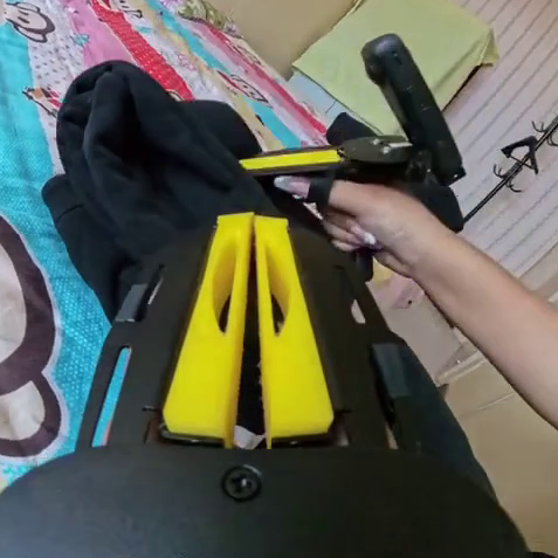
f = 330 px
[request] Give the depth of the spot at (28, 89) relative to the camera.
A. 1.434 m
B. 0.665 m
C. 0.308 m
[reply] C
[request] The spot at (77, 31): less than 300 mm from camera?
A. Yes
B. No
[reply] B
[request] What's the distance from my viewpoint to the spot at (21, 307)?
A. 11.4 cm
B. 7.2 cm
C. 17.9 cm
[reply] C
